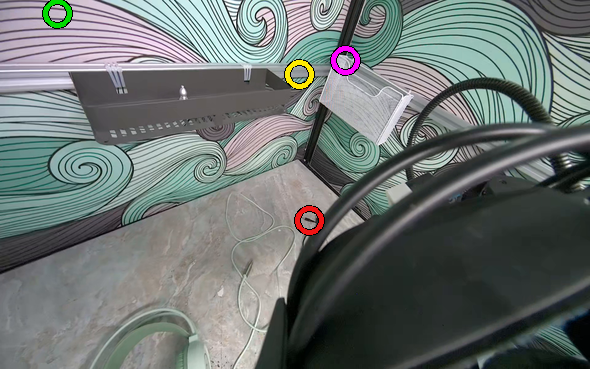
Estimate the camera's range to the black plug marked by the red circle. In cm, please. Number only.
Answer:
75.8
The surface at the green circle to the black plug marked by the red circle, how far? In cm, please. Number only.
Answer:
71.4
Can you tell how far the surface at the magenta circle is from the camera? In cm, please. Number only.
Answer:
65.6
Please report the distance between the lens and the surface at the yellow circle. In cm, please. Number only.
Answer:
66.8
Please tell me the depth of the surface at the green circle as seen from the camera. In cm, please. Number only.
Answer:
32.5
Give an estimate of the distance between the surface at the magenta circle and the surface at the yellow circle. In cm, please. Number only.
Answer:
15.2
